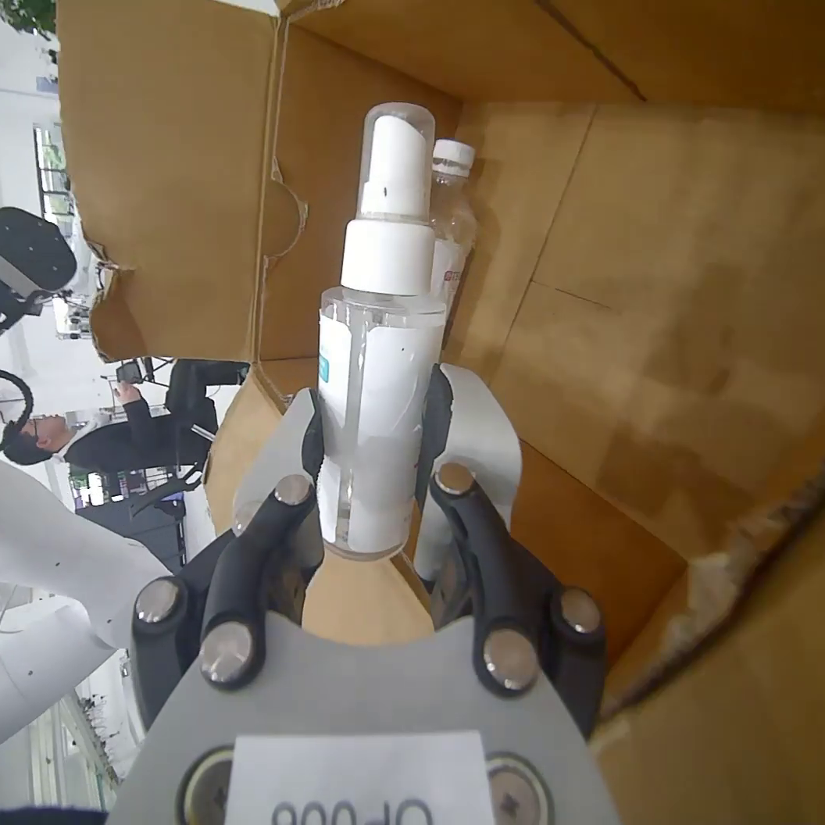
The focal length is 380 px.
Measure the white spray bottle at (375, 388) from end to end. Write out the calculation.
Actual span ~ 13.5 cm
Opposite edges: (360, 559), (402, 103)
Apparent span = sqrt((402 - 360)**2 + (559 - 103)**2) = 458 px
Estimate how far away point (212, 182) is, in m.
0.24
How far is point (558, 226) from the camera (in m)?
0.24
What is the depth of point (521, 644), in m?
0.06
